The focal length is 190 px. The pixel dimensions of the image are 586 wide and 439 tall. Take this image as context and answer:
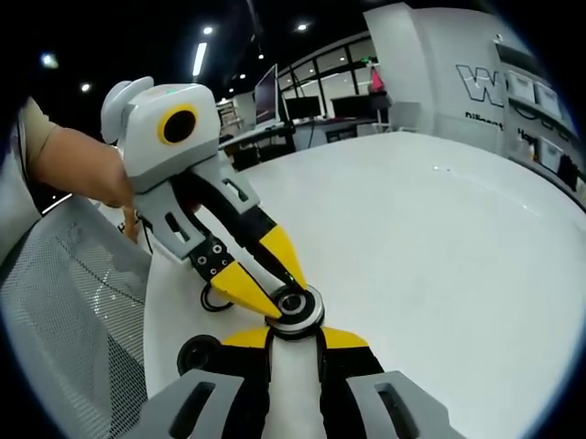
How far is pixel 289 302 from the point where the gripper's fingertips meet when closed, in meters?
0.015

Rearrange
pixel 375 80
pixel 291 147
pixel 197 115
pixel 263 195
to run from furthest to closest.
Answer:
pixel 375 80
pixel 291 147
pixel 263 195
pixel 197 115

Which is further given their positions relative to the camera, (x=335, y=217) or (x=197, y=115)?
(x=335, y=217)

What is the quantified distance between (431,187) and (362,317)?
270 millimetres

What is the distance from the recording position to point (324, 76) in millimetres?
2773

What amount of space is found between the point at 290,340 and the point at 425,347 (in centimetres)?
9.6

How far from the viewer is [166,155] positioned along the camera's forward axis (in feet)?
0.317

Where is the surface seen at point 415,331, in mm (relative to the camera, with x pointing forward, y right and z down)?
(104, 85, 71)

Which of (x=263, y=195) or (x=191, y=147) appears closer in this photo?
(x=191, y=147)

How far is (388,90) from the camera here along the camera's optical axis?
164.4 cm

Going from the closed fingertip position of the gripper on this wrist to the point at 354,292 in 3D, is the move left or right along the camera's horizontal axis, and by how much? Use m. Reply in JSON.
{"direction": "right", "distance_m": 0.044}

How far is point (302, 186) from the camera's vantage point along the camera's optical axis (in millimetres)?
359

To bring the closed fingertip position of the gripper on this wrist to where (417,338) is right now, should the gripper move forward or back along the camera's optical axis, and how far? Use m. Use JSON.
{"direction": "back", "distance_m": 0.027}

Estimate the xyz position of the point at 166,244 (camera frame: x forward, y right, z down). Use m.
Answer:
(0.102, -0.081, 0.008)

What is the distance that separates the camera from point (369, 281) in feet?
0.501

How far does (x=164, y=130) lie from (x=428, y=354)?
0.221 metres

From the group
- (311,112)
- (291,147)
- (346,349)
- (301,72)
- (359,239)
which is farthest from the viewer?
(301,72)

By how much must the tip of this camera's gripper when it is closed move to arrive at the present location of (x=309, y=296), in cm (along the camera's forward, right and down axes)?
(0.3, 0.5, -1.6)

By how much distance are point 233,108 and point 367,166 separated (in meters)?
4.625

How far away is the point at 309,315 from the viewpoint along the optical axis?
0.389 ft

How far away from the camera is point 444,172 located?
31.7cm

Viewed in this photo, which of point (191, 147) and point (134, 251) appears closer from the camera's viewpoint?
point (191, 147)

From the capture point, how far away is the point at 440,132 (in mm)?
756

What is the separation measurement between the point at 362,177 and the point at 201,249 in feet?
1.040

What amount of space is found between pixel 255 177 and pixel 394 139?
58.8 centimetres

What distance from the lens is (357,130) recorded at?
186.6 cm

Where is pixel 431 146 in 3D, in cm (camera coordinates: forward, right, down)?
(51.6, 48.6, -30.3)
